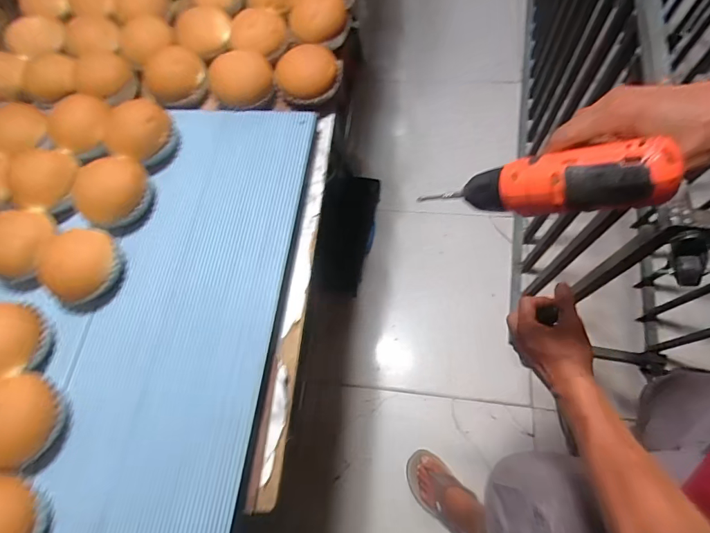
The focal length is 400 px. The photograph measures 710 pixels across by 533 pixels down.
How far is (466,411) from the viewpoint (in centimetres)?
109.9

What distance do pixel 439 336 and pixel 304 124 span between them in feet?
2.742

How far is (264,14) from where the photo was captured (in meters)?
0.666

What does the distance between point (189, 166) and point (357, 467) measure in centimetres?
90.6

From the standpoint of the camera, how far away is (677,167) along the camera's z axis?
0.831 ft

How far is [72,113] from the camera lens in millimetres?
589

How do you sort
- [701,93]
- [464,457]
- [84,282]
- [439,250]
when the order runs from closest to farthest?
[701,93], [84,282], [464,457], [439,250]

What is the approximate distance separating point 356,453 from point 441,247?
67.0 cm

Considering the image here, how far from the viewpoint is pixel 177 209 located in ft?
1.925

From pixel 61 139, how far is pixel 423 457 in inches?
40.46

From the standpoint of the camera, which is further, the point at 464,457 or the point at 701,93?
the point at 464,457

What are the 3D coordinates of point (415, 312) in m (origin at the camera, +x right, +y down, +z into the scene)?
(0.197, 0.149, 1.290)

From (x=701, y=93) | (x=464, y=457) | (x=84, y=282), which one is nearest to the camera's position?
(x=701, y=93)

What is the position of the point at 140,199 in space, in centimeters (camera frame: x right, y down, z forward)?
(-29.3, -9.1, 54.4)

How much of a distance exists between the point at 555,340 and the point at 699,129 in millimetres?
263

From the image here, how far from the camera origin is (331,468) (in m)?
1.109

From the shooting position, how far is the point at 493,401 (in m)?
1.105

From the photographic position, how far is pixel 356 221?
1.371 m

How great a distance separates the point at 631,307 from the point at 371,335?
2.460 ft

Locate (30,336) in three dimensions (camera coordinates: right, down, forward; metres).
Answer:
(-0.406, 0.087, 0.496)

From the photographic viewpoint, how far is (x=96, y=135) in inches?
22.85

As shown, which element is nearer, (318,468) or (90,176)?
(90,176)

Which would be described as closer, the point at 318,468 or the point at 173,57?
the point at 173,57
